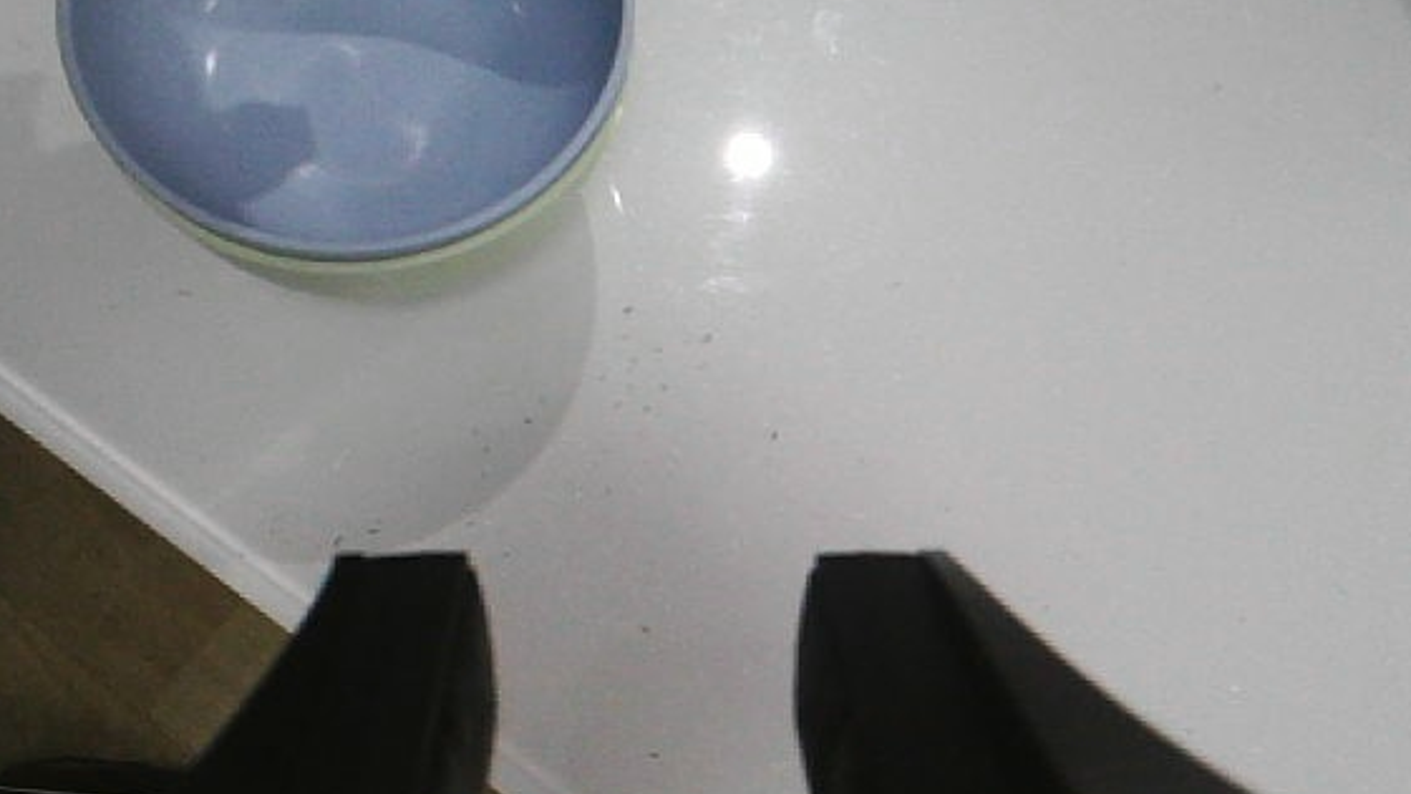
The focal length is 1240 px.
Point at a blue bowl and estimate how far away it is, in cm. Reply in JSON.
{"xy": [346, 8], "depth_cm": 35.5}
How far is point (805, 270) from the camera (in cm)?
35.2
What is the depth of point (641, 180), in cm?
36.4
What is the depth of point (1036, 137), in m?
0.372
